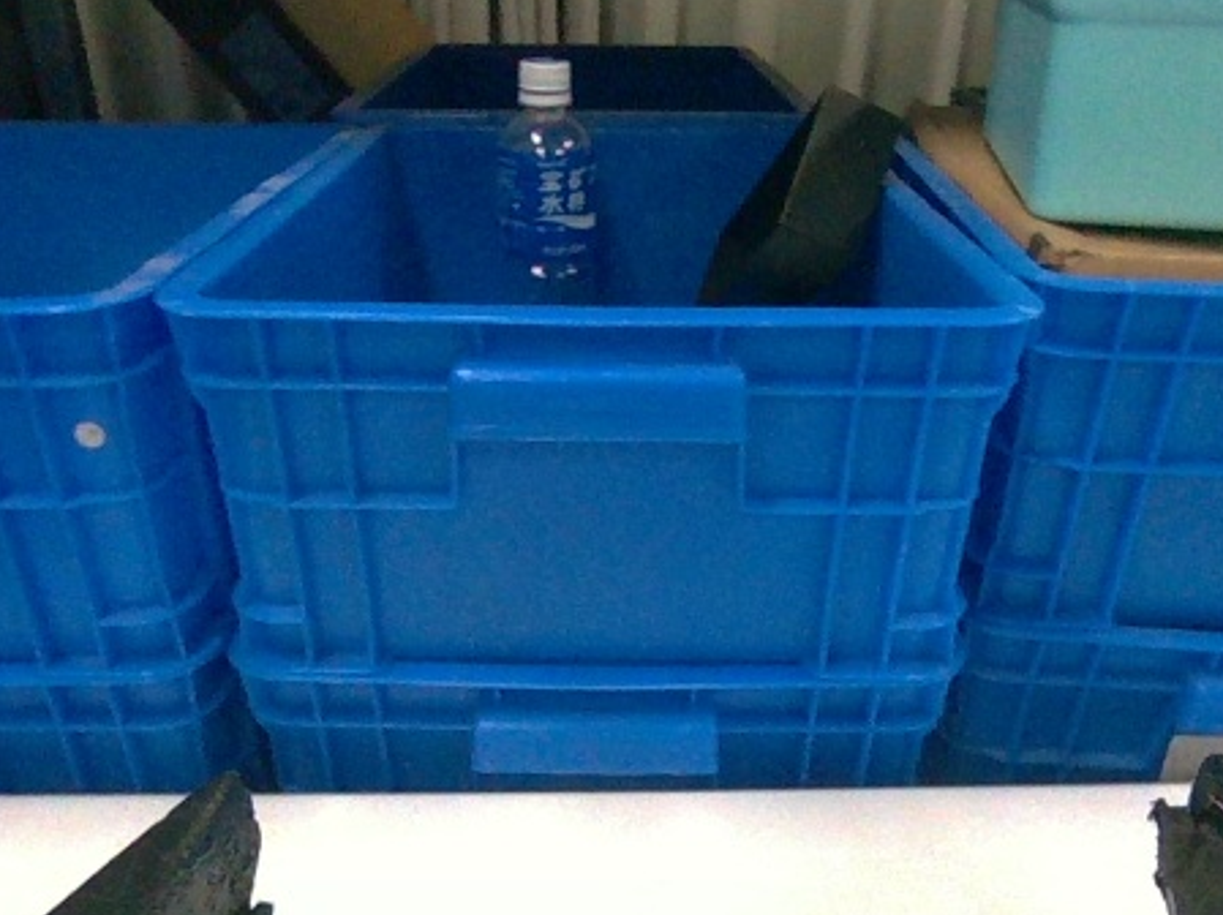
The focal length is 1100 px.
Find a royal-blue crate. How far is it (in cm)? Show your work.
Pixel: (475, 475)
Edge pixels: (197, 394), (1003, 394)
Apparent size = 1003 - 197 = 806 px
True size ≈ 28.8 cm
Depth = focal length × true size / apparent size = 1100 × 28.8 / 806 = 39.3 cm
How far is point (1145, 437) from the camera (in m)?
0.443
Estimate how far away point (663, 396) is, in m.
0.375
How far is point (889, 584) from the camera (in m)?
0.430
